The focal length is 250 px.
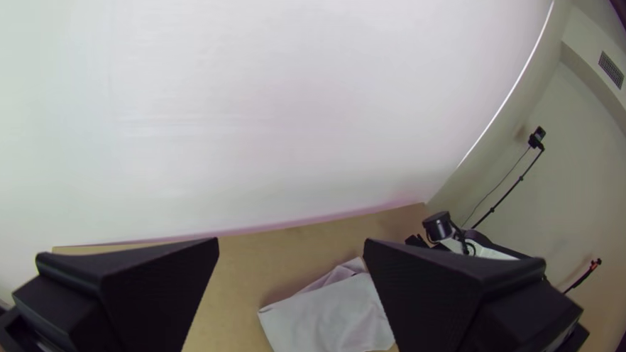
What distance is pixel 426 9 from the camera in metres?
0.33

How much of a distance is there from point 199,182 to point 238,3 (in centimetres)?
29.0

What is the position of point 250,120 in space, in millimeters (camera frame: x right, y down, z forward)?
(-91, -83, 349)

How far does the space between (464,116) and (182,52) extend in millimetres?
800

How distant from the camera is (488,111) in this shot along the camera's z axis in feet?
2.56

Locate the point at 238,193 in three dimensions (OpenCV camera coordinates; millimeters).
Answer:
(-141, 33, 453)

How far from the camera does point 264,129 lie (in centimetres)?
37.5

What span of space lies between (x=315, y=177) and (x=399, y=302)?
458 mm

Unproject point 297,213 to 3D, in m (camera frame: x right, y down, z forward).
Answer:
(-0.038, 0.096, 0.613)

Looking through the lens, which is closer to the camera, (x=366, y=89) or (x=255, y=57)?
(x=255, y=57)

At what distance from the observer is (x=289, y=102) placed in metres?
0.36

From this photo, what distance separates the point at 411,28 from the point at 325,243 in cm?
52.3

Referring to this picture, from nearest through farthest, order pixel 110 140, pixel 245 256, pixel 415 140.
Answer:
pixel 110 140 → pixel 245 256 → pixel 415 140

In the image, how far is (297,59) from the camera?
0.31 meters

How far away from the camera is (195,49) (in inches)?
9.21

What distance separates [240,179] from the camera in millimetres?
430

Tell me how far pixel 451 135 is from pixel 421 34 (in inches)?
18.53

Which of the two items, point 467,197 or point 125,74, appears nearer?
point 125,74

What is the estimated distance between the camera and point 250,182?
447mm

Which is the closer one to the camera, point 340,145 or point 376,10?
point 376,10

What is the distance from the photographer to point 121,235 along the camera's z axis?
37.0 cm

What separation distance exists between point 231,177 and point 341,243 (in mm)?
355

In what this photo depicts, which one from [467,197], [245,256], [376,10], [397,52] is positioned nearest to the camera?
[376,10]
